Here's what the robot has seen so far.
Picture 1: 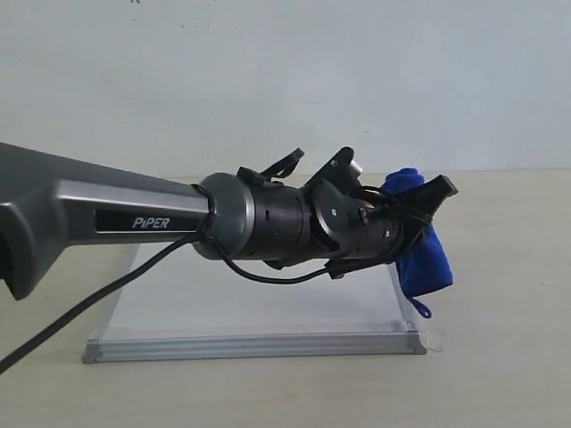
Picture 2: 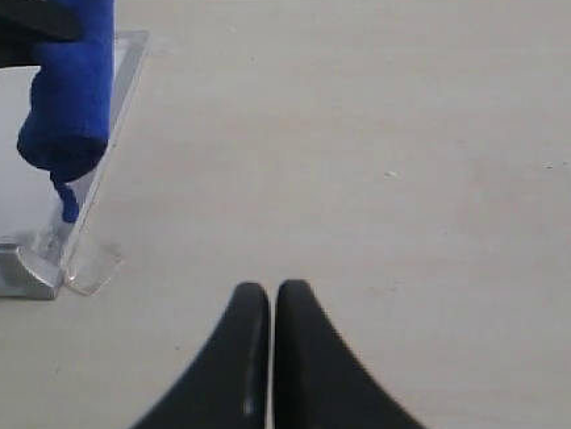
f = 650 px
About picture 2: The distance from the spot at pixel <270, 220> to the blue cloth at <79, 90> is 139 millimeters.
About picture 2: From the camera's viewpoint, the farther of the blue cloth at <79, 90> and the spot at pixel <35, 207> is the spot at pixel <35, 207>.
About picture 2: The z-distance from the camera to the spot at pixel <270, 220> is 394 millimeters.
